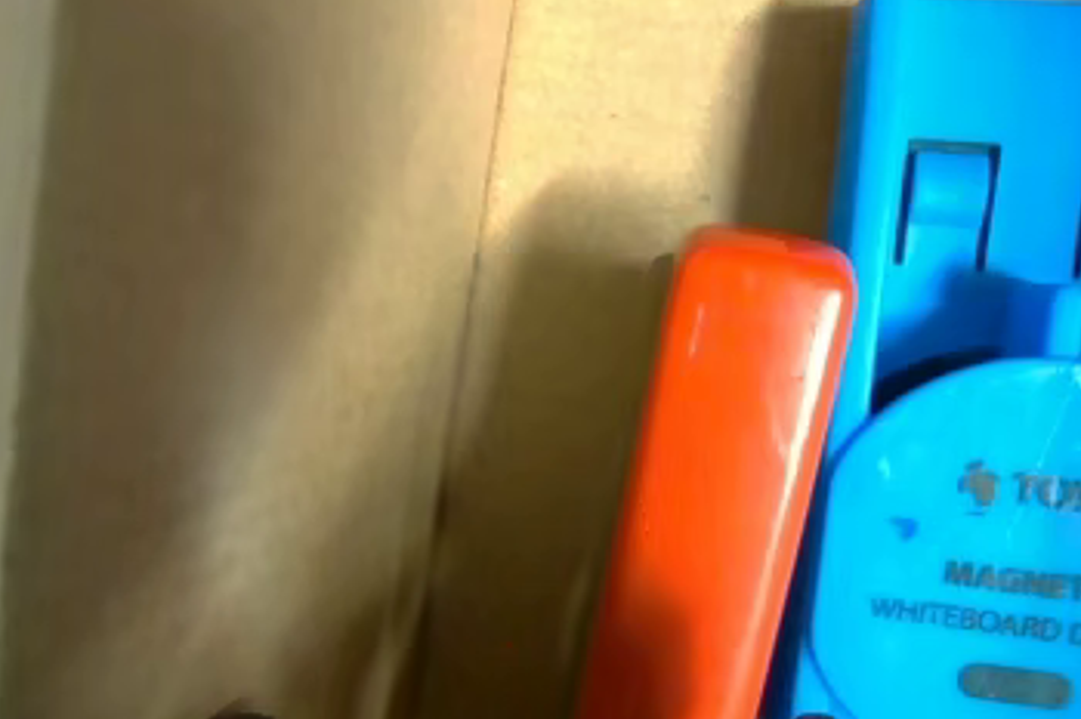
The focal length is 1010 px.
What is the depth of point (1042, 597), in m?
0.118
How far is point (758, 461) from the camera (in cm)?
10.8
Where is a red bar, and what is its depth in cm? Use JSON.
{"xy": [764, 294], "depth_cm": 10.7}
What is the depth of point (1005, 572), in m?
0.118
